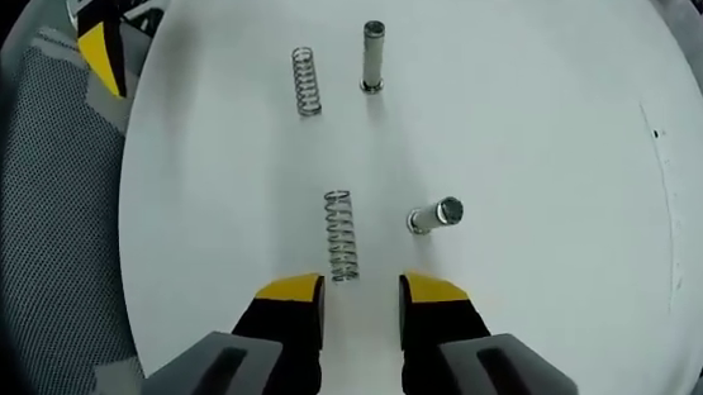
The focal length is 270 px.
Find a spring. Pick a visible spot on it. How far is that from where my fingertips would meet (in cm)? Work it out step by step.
Where the fingertips would meet: pixel (360, 281), depth ≈ 12.5 cm
Spring: pixel (340, 234), depth ≈ 15.3 cm
Forward = object depth - fingertip depth = 15.3 - 12.5 = 2.8 cm
Right of the fingertips ≈ -1.1 cm
Down from the fingertips ≈ -1.7 cm
Straight-line distance = √(forward² + right² + down²) = √(2.8² + (-1.1)² + (-1.7)²) = 3.5 cm
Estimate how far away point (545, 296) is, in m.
0.132
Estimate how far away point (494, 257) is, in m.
0.144
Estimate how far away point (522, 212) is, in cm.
15.2
